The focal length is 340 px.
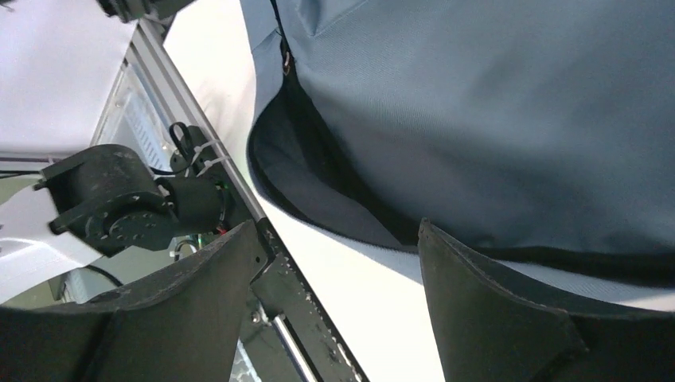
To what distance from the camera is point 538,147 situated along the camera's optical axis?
0.567 ft

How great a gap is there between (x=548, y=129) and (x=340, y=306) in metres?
0.216

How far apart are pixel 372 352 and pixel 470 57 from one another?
235 millimetres

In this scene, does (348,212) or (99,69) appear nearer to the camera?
(348,212)

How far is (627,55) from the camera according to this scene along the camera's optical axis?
0.136m

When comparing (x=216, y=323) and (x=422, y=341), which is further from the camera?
(x=422, y=341)

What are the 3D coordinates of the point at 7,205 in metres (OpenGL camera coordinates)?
(-0.250, -0.011, -0.255)

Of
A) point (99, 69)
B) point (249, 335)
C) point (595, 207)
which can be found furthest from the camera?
point (99, 69)

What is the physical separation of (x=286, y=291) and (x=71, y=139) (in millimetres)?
508

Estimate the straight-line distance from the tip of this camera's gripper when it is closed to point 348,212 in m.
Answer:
0.075

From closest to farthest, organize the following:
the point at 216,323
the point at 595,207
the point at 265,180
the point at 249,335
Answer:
the point at 216,323 → the point at 595,207 → the point at 265,180 → the point at 249,335

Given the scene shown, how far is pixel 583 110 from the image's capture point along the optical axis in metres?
0.153

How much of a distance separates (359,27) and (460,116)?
83 mm

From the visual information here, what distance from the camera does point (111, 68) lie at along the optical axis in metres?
0.524

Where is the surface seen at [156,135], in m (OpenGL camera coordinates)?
(-0.252, 0.076, -0.466)

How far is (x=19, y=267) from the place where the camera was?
250 millimetres

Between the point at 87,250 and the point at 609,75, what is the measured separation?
35.6 centimetres

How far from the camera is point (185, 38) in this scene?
0.425 m

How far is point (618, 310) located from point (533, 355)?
0.017 m

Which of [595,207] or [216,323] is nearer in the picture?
[216,323]

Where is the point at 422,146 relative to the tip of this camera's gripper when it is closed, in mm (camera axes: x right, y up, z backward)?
(53, 45, -65)

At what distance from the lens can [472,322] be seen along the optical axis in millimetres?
90

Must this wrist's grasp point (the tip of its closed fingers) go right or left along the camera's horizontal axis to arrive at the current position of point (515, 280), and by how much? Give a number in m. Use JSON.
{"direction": "right", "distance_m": 0.046}

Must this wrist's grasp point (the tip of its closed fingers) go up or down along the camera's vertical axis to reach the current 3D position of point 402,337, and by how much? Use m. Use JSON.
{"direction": "down", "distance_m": 0.098}

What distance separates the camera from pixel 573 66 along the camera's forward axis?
0.149 metres

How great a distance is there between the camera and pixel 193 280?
0.086 m

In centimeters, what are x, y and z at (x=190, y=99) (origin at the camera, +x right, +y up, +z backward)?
(-18.5, 11.4, -42.1)
